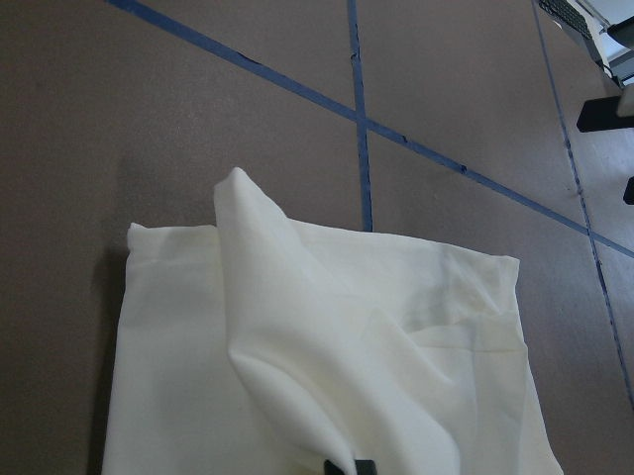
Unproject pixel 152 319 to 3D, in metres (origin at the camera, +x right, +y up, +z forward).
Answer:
(-0.069, -0.033, 0.193)

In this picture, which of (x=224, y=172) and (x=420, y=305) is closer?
(x=224, y=172)

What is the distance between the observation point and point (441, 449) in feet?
0.736

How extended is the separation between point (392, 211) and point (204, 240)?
0.167m

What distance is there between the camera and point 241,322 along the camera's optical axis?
0.572ft

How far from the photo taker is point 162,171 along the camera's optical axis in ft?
0.740

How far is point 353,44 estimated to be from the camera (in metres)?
0.367

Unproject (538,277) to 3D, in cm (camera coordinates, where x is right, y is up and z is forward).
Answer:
(21.5, -3.6, 44.9)

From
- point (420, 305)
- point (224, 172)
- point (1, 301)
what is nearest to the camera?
point (1, 301)

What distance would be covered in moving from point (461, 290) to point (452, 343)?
0.140ft

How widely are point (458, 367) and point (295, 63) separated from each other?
0.759ft

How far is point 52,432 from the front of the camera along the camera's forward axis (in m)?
0.167

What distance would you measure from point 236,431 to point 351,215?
0.159 meters

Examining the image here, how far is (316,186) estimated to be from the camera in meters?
0.291

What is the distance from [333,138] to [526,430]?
245 mm

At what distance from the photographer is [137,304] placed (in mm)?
192

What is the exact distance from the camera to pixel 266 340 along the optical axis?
173 mm

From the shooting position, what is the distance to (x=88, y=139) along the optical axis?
0.207 meters

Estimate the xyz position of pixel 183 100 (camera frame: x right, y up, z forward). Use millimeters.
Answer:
(-71, 75, 246)

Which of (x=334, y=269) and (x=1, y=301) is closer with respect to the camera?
(x=1, y=301)

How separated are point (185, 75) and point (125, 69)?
0.033 meters

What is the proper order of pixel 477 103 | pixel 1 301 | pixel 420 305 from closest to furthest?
pixel 1 301
pixel 420 305
pixel 477 103

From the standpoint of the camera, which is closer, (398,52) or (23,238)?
(23,238)
